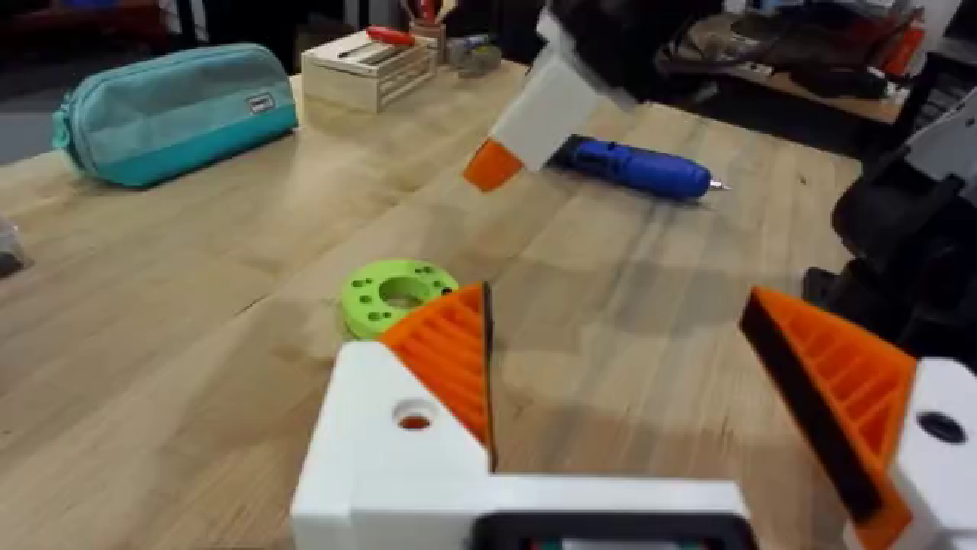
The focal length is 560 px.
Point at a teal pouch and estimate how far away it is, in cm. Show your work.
Pixel: (174, 106)
Endpoints: (56, 148), (289, 84)
Apparent size = √((289 − 56)² + (148 − 84)²) = 242 px
Physical size ≈ 22.5 cm
Depth = focal length × physical size / apparent size = 560 × 22.5 / 242 = 52.1 cm
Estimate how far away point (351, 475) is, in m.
0.10
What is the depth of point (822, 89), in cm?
150.3
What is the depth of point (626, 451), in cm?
34.6
